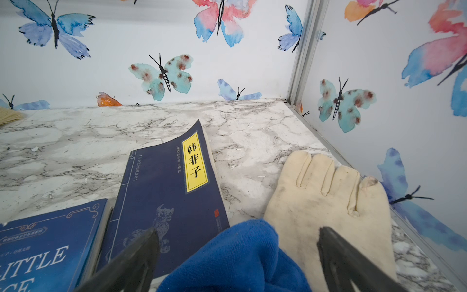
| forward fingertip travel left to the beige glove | 99 mm |
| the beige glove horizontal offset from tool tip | right by 107 mm |
